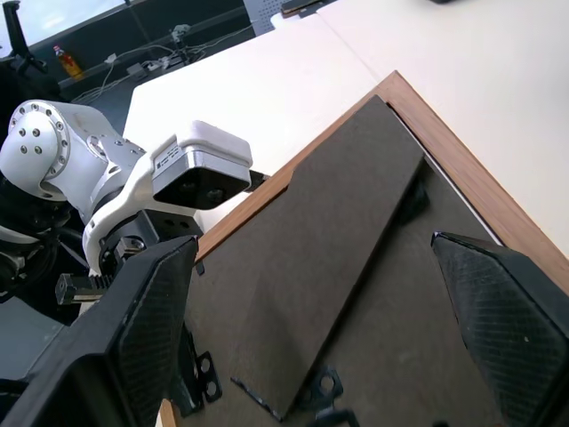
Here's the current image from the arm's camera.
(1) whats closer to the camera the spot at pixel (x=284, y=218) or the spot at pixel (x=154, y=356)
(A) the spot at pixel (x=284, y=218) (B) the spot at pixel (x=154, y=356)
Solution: B
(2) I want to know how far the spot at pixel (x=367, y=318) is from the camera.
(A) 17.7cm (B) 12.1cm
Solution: B
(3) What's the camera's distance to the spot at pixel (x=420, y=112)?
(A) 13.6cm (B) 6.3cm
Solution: A
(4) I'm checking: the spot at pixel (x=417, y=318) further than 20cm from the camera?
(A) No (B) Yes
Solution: A
